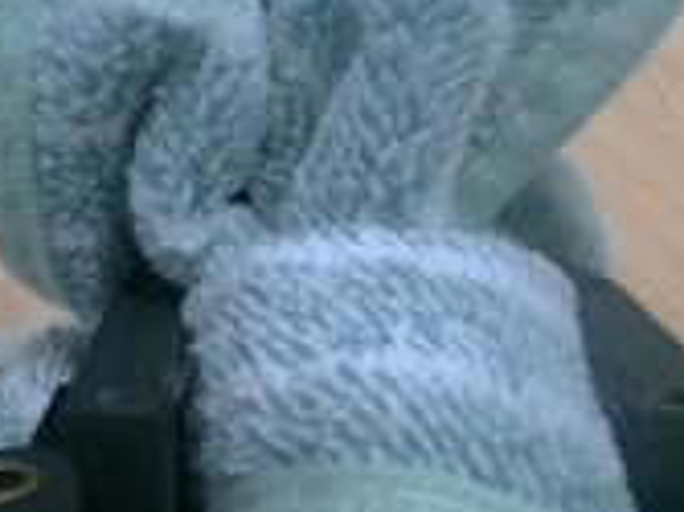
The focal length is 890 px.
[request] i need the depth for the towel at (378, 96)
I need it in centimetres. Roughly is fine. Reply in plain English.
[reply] The towel at (378, 96) appears at a camera distance of 8 centimetres.
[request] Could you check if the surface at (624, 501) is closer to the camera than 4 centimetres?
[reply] no
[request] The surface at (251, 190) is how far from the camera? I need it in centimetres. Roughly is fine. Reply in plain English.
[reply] The surface at (251, 190) sits 9 centimetres from the camera.
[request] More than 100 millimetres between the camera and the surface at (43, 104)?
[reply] no
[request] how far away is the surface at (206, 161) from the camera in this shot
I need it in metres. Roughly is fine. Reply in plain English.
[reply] In camera coordinates, the surface at (206, 161) has a depth of 0.08 metres.
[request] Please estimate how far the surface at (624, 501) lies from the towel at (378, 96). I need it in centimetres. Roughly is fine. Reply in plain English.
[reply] The real-world distance between the surface at (624, 501) and the towel at (378, 96) is approximately 4 centimetres.
